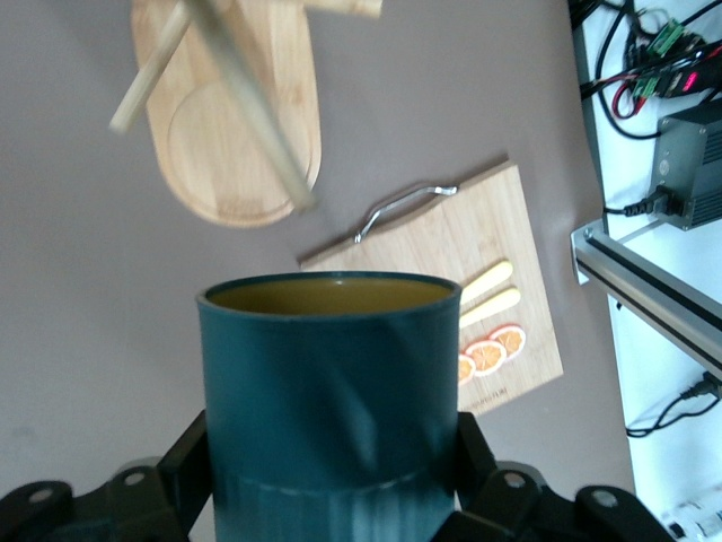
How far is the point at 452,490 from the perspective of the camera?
0.13m

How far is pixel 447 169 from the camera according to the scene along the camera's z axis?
0.44m

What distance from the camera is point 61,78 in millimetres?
329

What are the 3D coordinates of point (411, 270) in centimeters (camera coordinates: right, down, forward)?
(4.9, -0.6, 46.5)

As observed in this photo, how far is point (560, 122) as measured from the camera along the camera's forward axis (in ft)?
1.44

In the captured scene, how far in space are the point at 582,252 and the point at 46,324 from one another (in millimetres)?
569

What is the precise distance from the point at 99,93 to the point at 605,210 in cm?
51.9

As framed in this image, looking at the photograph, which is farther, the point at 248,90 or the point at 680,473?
the point at 680,473

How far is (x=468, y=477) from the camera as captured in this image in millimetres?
123

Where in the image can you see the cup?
(329, 395)

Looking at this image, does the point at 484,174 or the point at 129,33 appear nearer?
the point at 129,33

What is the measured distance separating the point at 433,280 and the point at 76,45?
0.34 meters

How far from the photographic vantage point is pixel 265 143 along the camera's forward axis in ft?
1.24

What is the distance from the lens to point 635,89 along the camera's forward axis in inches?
16.92

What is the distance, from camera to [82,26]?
317 millimetres

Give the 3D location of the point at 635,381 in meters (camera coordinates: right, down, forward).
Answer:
(0.429, 0.166, 0.686)

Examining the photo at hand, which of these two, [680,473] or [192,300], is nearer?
[192,300]

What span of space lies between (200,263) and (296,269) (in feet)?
0.31
